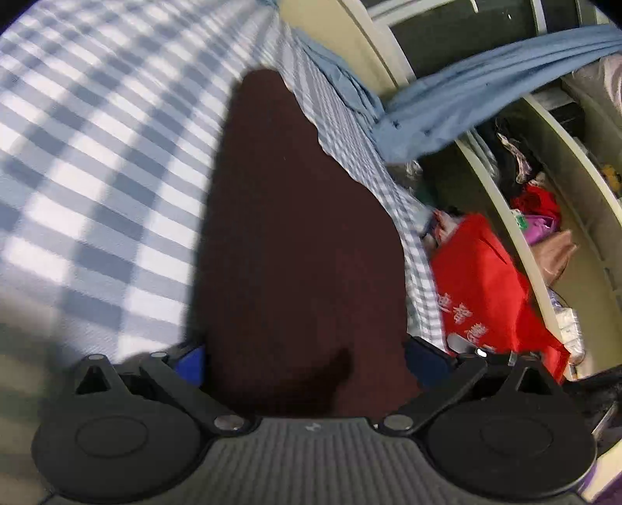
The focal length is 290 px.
| nearest to cam (pixel x=121, y=467|pixel x=317, y=28) | Pixel x=121, y=467 |
| pixel x=448, y=188 depth estimate | 128 cm |
| pixel x=483, y=101 distance to camera | 93 cm |
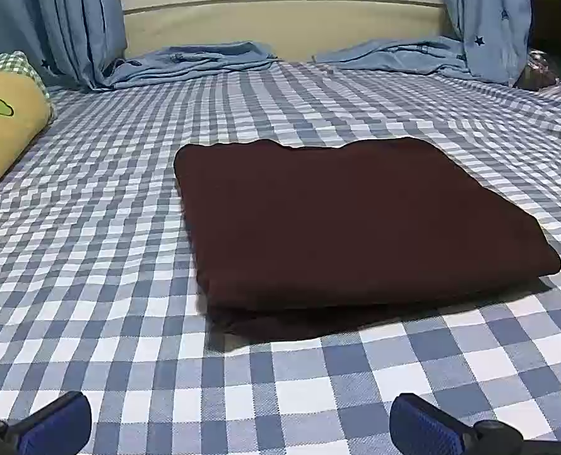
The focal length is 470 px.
| nearest to cam (pixel x=37, y=143|pixel x=414, y=366) | Pixel x=414, y=366 |
| pixel x=215, y=33 depth estimate | 151 cm |
| pixel x=61, y=84 distance to camera | 136 cm |
